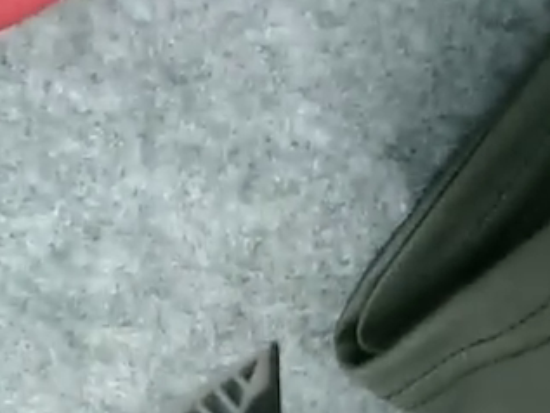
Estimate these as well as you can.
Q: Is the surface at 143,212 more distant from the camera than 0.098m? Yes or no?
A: yes
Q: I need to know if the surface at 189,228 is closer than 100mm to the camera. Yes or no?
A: no
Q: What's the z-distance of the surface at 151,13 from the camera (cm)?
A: 14.4cm
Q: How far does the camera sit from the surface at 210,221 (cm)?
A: 16.2cm
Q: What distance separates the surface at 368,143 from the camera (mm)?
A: 153mm
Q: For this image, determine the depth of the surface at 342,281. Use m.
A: 0.167m
